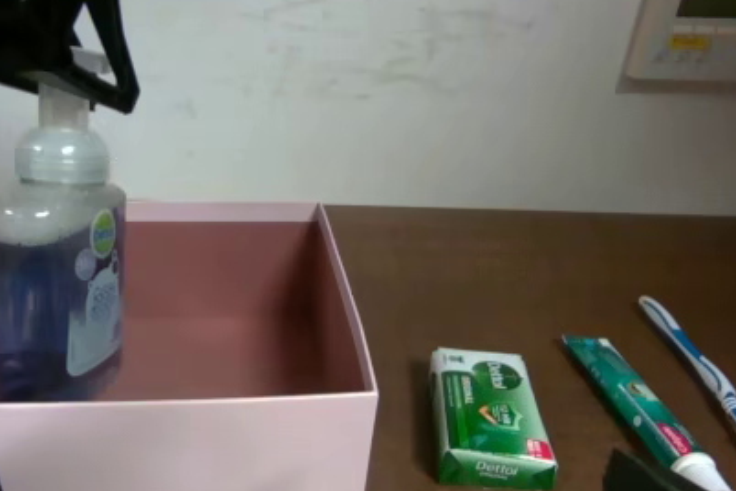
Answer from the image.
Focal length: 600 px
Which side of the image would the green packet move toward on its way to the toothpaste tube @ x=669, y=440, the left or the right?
Right.
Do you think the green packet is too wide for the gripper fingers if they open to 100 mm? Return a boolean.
False
